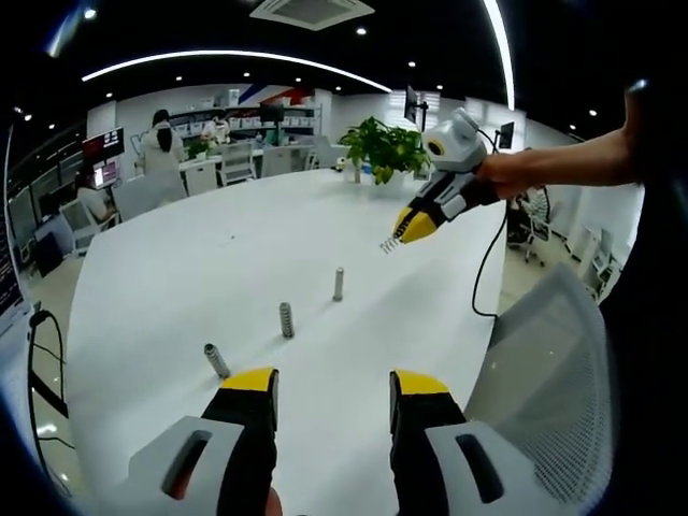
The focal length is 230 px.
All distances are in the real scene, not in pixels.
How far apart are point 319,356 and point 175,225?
66.6 cm

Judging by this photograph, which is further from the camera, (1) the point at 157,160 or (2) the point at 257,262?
(1) the point at 157,160

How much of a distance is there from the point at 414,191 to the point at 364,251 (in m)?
0.743

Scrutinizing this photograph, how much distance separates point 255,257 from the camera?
0.462 metres

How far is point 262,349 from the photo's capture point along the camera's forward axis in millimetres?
274

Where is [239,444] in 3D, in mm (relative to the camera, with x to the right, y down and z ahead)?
(-30, 53, 48)

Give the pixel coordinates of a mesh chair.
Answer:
(548, 366)

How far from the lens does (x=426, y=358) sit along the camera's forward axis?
27.5 centimetres

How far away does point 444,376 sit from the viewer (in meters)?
0.249

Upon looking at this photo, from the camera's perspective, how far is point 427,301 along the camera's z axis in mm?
375

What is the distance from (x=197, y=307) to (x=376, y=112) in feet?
22.587

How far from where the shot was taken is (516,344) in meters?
0.261

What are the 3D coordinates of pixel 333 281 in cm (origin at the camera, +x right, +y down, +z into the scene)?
(-0.9, 2.4, 41.0)

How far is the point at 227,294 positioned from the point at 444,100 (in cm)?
635.7

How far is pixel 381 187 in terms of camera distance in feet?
2.920

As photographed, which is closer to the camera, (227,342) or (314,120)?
(227,342)

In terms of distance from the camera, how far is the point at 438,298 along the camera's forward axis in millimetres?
384

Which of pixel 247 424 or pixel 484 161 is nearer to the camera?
pixel 247 424
